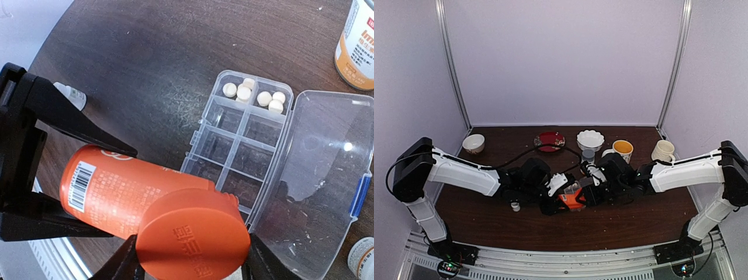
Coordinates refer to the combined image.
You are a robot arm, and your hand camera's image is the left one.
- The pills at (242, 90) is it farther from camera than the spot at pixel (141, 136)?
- no
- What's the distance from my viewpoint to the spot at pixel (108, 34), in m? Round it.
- 0.27 meters
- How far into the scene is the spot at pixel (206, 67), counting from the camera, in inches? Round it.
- 7 inches
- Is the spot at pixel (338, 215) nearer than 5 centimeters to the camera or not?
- no
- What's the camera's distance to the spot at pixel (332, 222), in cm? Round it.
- 12 centimeters
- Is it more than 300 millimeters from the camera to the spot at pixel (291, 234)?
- no
